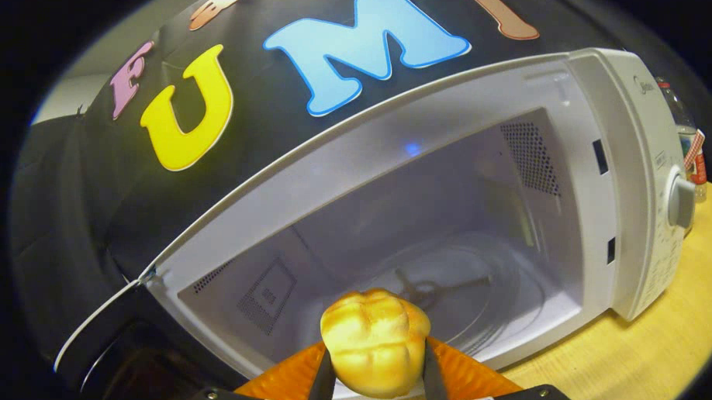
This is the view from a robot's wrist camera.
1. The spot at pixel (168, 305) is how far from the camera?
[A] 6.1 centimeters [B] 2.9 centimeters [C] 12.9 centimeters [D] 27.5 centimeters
[C]
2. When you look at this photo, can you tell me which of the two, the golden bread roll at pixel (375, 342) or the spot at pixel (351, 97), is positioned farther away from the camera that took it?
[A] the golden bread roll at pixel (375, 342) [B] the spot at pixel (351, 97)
[B]
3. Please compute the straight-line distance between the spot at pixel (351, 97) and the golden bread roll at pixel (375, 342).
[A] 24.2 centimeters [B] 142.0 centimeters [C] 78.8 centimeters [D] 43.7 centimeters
[D]
